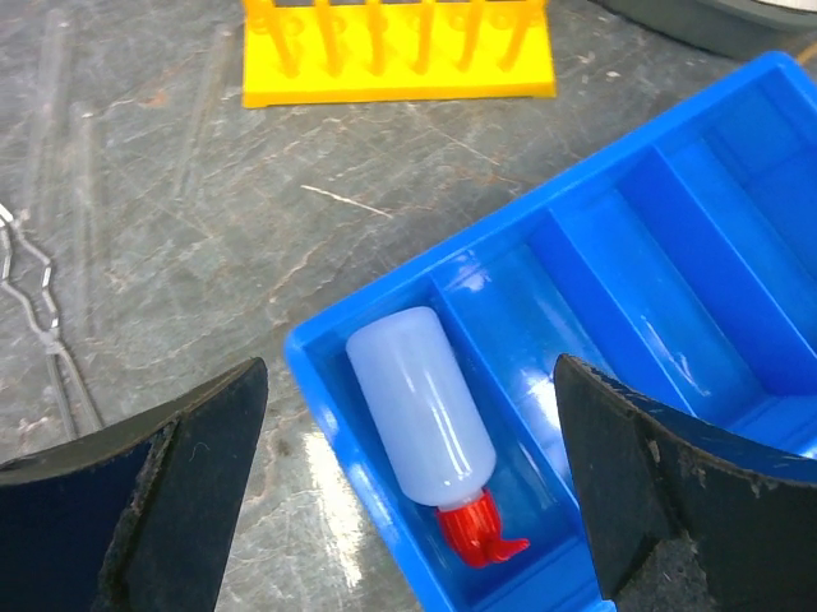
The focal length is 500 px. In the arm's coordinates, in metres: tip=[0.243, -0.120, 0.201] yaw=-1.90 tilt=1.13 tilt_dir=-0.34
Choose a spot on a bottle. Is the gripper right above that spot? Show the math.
Bottle: pixel (429, 426)
Spot straight below the gripper: (408, 400)
Gap right in the picture ≈ 0.011 m
Gap up in the picture ≈ -0.014 m
Picture right, in the arm's axes = (cos(yaw), sin(yaw)) = (cos(-1.90), sin(-1.90)) = (-0.323, -0.946)
Picture up, in the arm's axes = (-sin(yaw), cos(yaw)) = (0.946, -0.323)
Move = gap right × picture right + gap up × picture up = 0.011 × (-0.323, -0.946) + (-0.014) × (0.946, -0.323) = (-0.017, -0.006) m
Target = tip + move = (0.243, -0.120) + (-0.017, -0.006) = (0.226, -0.126) m
Distance to move = √((-0.017)² + (-0.006)²) = 0.018 m
Lined up (within 0.02 m)? 0.018 < 0.02, so yes
